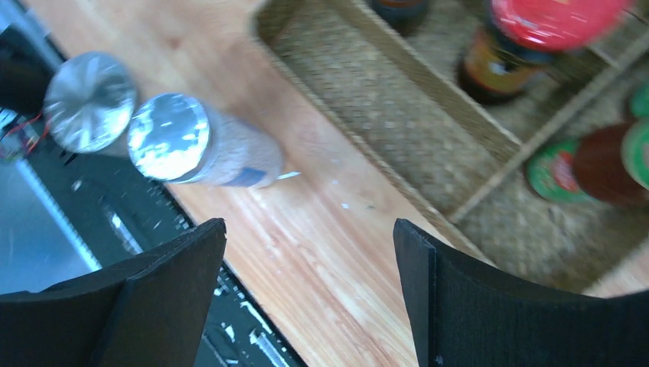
[request] What is the lateral distance, with direction, from the gripper tips to the red-lidded jar seen at 533,30?
[reply] 12.1 cm right
[request] Based on this wrist cam shot, is the perforated-lidded shaker seen at 192,144 left of where the TCP is now? Reply YES or NO.
[reply] YES
[request] Would moving the gripper 20 cm in its pointing direction leave it still before the woven tray seen at 449,147? Reply YES or NO.
[reply] NO
[request] Is the gripper going to be short of the red-lidded jar seen at 533,30 even after moving 20 cm in the direction it points? Reply YES or NO.
[reply] NO
[request] Do I correct left or right to get aligned with the woven tray seen at 449,147?
[reply] right
[request] How far must the jaws travel forward to reach the level of the perforated-lidded shaker seen at 192,144?
[reply] 6.7 cm
